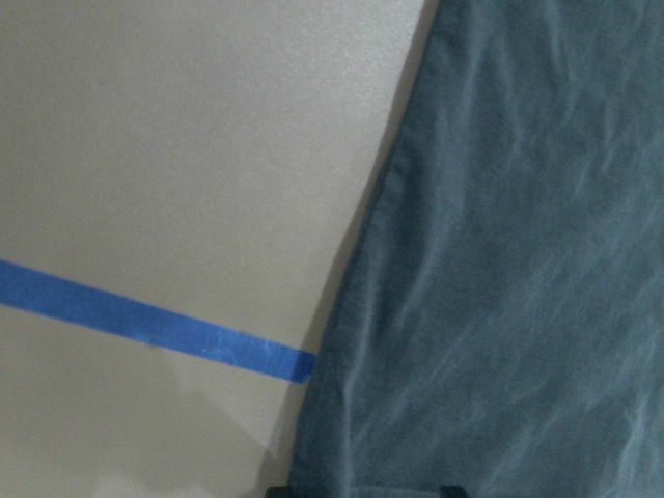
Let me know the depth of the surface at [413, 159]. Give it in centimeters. That's 15.4 cm.
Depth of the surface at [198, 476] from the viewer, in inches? Roughly 5.5 in from the viewpoint.
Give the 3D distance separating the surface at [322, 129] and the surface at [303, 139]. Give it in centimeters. I get 0.7 cm.
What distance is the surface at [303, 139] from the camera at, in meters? Approximately 0.140 m.
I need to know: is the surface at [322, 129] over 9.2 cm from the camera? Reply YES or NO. YES.
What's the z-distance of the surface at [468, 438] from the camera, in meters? 0.183 m.
